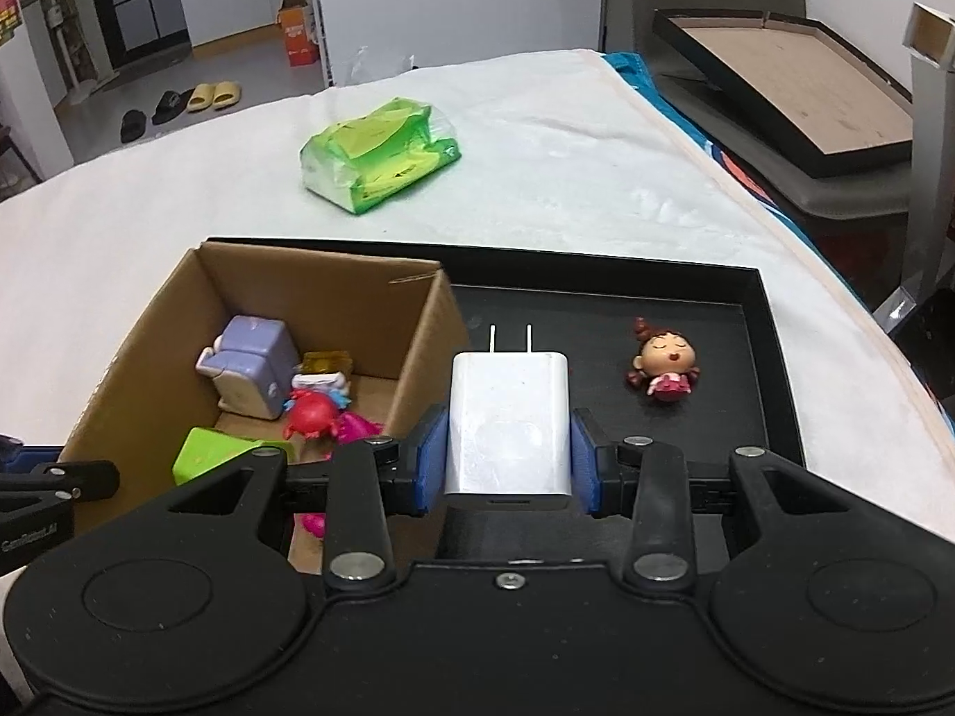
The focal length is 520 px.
1. Before I do anything, I need to know how wide the white plug adapter seen at (509, 399) is.
3.0 cm
2. Can you see whether the tray seen at (813, 96) or the white plug adapter seen at (509, 399) is farther from the camera?
the tray
